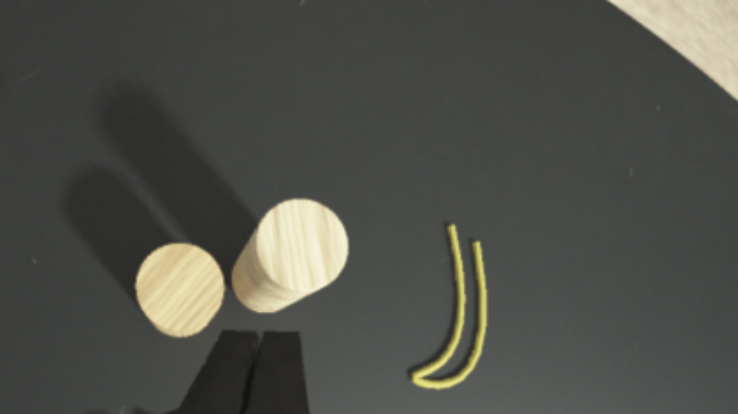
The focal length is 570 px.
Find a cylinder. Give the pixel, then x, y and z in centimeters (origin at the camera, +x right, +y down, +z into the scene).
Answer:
(290, 255), at (-2.7, 1.7, 19.7)

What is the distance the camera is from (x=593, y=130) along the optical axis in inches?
14.98

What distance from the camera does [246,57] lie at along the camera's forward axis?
308mm

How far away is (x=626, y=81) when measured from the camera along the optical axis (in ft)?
1.341

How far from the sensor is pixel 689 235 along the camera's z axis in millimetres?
391

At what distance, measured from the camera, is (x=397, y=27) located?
0.348 metres

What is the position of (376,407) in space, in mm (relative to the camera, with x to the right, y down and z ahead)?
(5, 103, 280)

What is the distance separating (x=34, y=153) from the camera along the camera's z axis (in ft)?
0.838

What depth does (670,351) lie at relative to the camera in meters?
0.356

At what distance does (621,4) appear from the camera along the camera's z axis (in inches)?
59.21

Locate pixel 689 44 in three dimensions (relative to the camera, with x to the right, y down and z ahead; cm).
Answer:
(103.1, -52.6, 158.3)

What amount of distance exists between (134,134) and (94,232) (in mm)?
56
